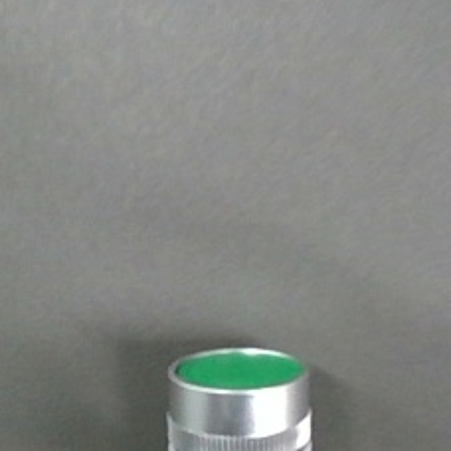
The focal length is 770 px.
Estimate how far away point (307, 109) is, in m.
0.160
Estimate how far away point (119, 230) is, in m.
0.164
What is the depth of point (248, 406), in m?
0.140
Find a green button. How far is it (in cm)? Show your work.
Position in the image: (228, 366)
Edge pixels: (177, 369), (303, 369)
Size in the image = 303 − 177 = 126 px
Physical size ≈ 2.5 cm
Depth = focal length × physical size / size in the image = 770 × 2.5 / 126 = 15.3 cm
